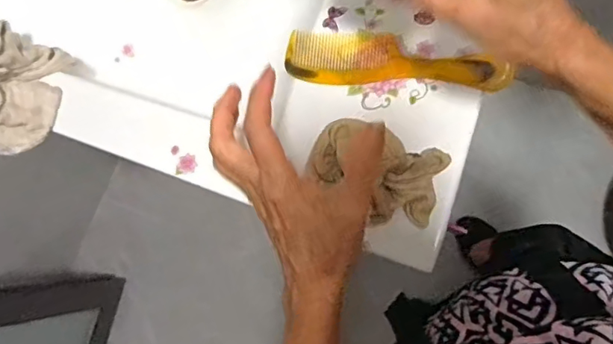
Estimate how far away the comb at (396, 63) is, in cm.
49.3
